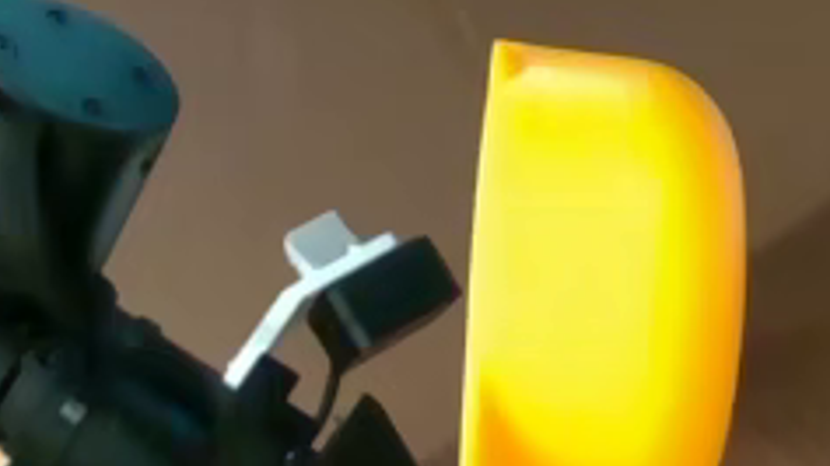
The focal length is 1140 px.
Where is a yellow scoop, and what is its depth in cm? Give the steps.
Pixel: (614, 243)
Endpoints: (462, 416), (725, 430)
Span in pixels = √((725 − 462)² + (430 − 416)²) = 263 px
Real span ≈ 2.7 cm
Depth = focal length × real span ÷ span in pixels = 1140 × 2.7 ÷ 263 = 11.7 cm
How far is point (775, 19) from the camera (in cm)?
101.4
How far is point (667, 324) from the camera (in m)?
0.110
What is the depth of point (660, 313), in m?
0.110
